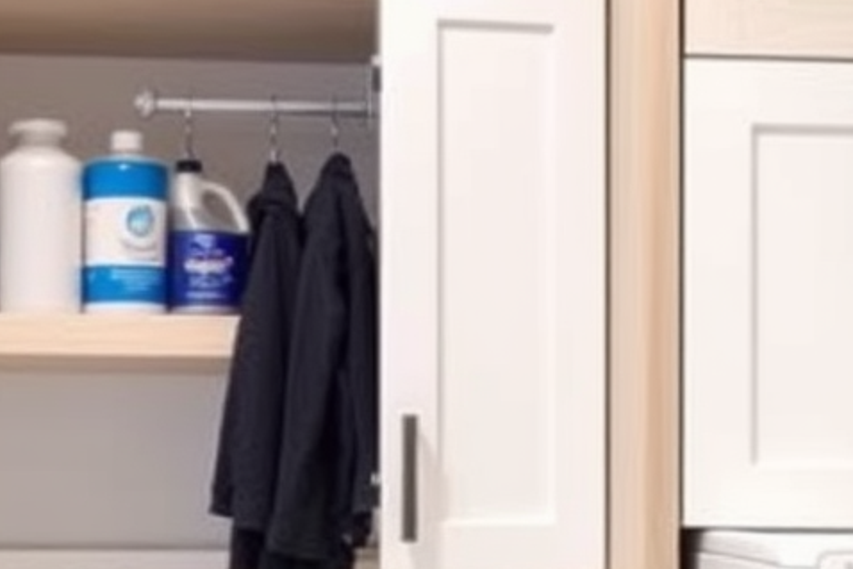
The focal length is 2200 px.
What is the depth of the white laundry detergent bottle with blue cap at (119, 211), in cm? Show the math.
Endpoints: (125, 131), (125, 311)
True size ≈ 20.1 cm
Apparent size = 311 − 131 = 180 px
Distance from the camera = focal length × true size ÷ apparent size = 2200 × 20.1 ÷ 180 = 245.7 cm
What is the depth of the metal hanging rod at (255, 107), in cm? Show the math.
Endpoints: (135, 107), (376, 110)
True size ≈ 29.5 cm
Apparent size = √((376 − 135)² + (110 − 107)²) = 241 px
Distance from the camera = focal length × true size ÷ apparent size = 2200 × 29.5 ÷ 241 = 269.3 cm
